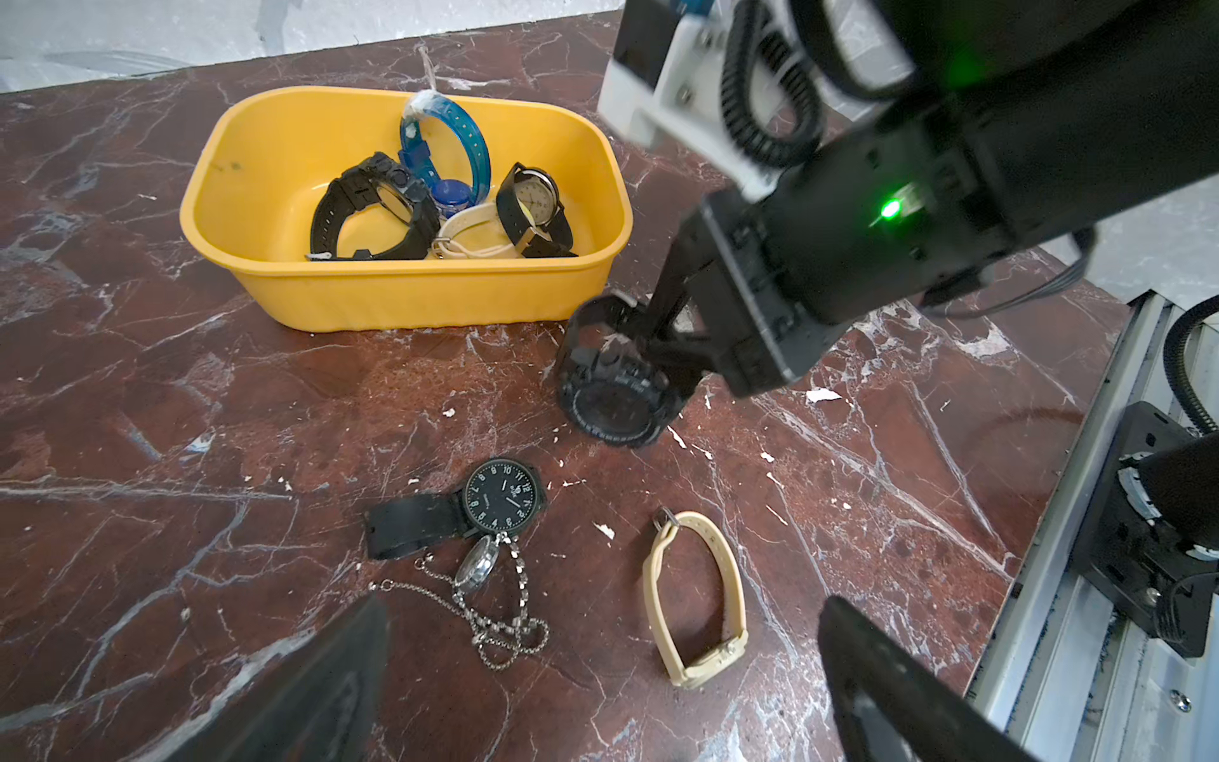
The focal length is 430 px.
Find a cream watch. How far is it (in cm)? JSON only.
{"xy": [708, 665], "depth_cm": 18.6}
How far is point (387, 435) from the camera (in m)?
0.244
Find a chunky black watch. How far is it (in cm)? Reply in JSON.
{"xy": [378, 181], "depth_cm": 28.9}
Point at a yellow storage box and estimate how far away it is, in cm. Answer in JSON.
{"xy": [286, 141], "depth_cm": 29.4}
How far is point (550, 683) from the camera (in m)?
0.198
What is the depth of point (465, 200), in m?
0.333
